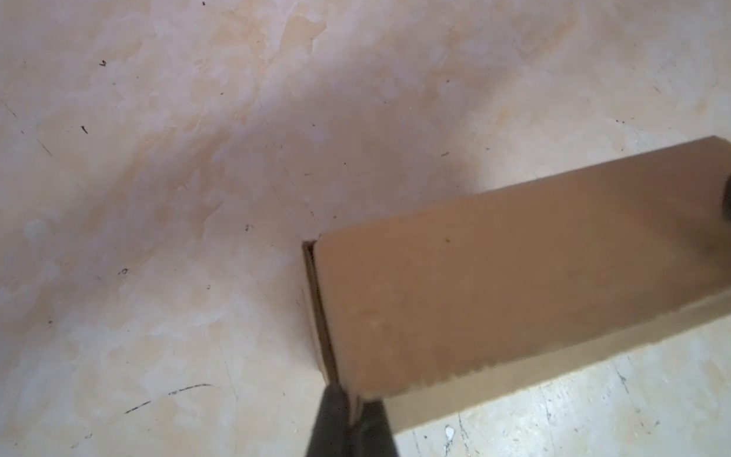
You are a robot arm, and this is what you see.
> What distance is the spot at (536, 104) from the camera at? I need it in cm. No need to be exact.
approximately 31 centimetres
> How far is the spot at (321, 142) away from the spot at (80, 296)? I need it in cm. No need to be exact.
approximately 17 centimetres
> Does the spot at (321, 142) lie beyond 43 centimetres of the camera? Reply YES or NO.
NO
> How far are the spot at (536, 104) and the spot at (40, 388) from each other? I need it in cm. No need to be exact.
approximately 37 centimetres
> Do you think the spot at (40, 388) or the spot at (603, 243) is closer to the camera?
the spot at (603, 243)
> Has the spot at (143, 189) got more than 15 centimetres of space between it and the camera? Reply YES or NO.
YES
> What's the depth of the spot at (80, 296) in this frame? I need it in cm. No need to be exact.
approximately 24 centimetres
